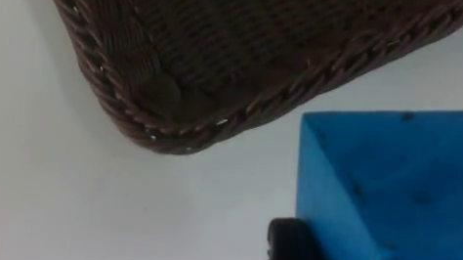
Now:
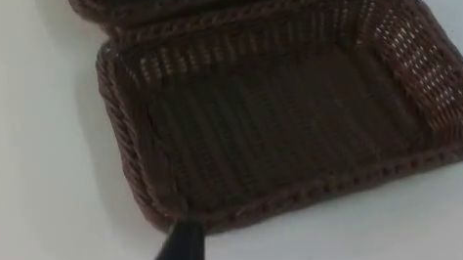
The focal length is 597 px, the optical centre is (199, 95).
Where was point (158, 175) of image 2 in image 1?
[132, 59]
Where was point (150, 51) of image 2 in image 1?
out of view
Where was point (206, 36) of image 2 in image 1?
out of view
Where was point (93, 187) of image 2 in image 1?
[50, 76]
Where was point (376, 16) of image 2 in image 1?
out of view
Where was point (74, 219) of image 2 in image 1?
[32, 123]
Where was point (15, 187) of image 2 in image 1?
out of view
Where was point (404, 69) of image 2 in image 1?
out of view
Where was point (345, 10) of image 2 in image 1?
out of view
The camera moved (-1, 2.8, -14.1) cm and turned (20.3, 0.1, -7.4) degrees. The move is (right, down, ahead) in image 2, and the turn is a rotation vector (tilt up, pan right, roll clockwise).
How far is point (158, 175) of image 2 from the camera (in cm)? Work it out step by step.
Same point in image 1: (132, 59)
Lens distortion: small
With the camera's turn undone = (132, 59) rotated by (-20.3, -0.1, 7.4) degrees = (119, 266)
Disparity in y = 266 - 175 = 91 px
Pixels from centre = 266 - 95 = 171 px
Depth = (focal length * move down - pixels from centre * move ahead) / disparity = (597 * 2.8 - 171 * (-14.1)) / 91 = (1671.6 - (-2411.1)) / 91 = 4082.7 / 91 = 44.9 cm
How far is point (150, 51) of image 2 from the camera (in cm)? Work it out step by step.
Same point in image 1: out of view, so can't triangulate
Estimated depth ~ 51.0 cm
